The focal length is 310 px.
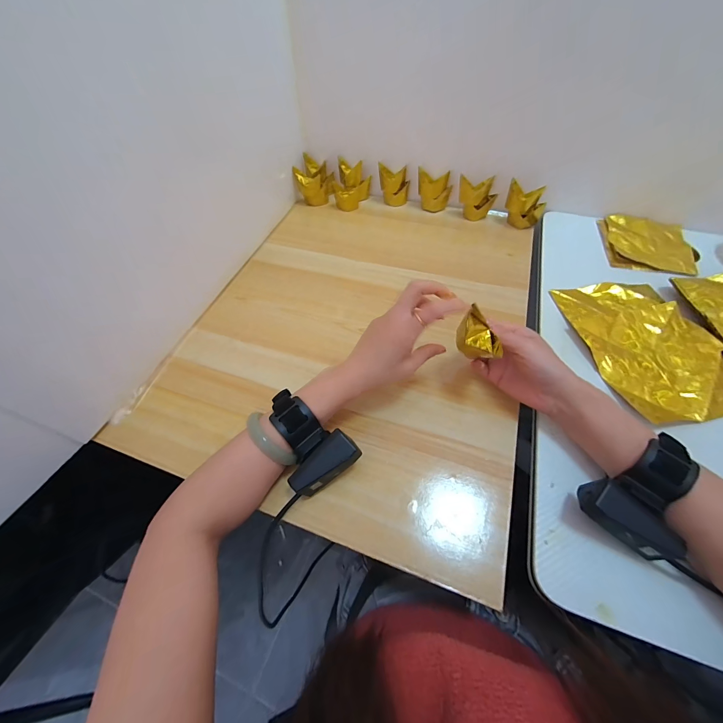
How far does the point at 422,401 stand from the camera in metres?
0.368

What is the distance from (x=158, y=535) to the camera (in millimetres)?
255

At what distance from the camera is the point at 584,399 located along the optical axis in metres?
0.291

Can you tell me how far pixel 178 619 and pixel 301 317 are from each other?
35.2 cm

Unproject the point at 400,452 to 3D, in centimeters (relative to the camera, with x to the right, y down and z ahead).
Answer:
(4.2, 9.8, 33.2)

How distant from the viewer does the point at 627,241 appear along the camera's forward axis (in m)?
0.504

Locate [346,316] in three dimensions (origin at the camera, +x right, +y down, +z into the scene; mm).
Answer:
(-23, -65, 451)

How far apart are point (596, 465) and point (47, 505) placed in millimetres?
694

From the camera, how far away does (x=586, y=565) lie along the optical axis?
0.875ft

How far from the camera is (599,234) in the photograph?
52.1cm

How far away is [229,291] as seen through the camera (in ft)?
1.624

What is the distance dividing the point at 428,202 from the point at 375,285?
0.788 feet

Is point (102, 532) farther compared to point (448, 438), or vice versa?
point (102, 532)

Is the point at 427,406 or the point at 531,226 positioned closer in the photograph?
the point at 427,406

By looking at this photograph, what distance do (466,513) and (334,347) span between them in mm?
248

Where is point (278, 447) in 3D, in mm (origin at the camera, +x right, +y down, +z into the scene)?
(-79, 82, 293)

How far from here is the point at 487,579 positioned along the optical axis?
26.7 cm

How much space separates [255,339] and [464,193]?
449 mm

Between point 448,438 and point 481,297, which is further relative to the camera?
point 481,297

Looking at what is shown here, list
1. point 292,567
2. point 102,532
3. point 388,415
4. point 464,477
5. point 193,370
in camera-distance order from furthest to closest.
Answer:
point 292,567 → point 102,532 → point 193,370 → point 388,415 → point 464,477

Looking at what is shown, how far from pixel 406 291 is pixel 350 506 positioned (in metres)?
0.220

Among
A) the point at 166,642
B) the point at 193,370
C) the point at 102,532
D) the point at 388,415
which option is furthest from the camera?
the point at 102,532

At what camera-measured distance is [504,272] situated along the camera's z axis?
49.4 centimetres
